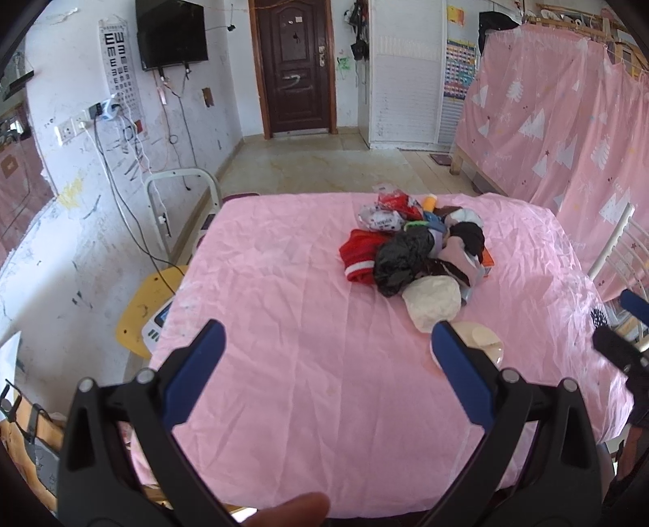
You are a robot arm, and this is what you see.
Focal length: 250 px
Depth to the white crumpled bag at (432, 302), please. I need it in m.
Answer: 0.195 m
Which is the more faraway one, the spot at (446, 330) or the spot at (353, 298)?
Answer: the spot at (353, 298)
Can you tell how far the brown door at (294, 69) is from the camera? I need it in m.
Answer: 2.285 m
